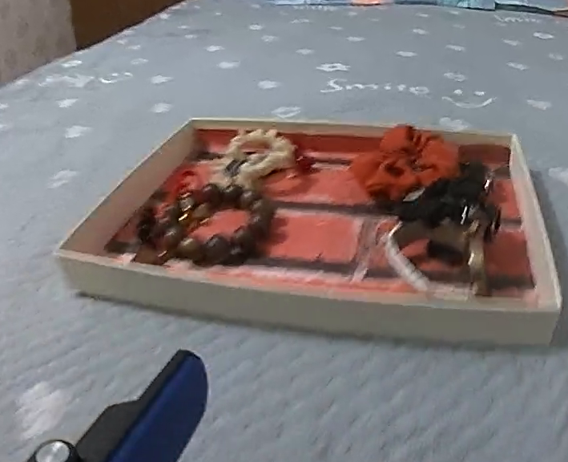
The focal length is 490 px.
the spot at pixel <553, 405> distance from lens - 220 millimeters
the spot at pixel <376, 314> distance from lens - 266 millimeters
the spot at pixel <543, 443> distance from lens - 203 millimeters
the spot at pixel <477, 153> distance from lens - 434 millimeters
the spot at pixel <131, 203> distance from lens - 418 millimeters
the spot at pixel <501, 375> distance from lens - 243 millimeters
